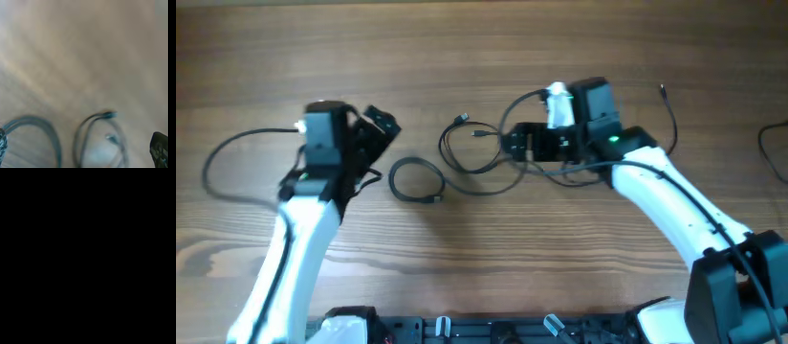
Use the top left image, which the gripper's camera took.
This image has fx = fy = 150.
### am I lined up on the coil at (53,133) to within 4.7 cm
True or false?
False.

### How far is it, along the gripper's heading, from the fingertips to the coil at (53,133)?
Close to 11 cm.

